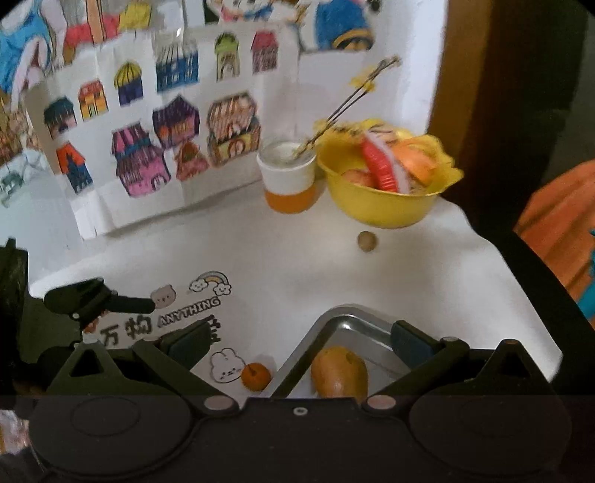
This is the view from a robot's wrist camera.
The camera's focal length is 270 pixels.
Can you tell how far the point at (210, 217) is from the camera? 42 centimetres
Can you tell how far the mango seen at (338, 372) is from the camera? 23 centimetres
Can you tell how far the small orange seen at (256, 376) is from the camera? 25 centimetres
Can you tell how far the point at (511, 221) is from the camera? 52 centimetres
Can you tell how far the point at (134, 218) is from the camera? 36 centimetres
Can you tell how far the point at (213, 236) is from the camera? 40 centimetres
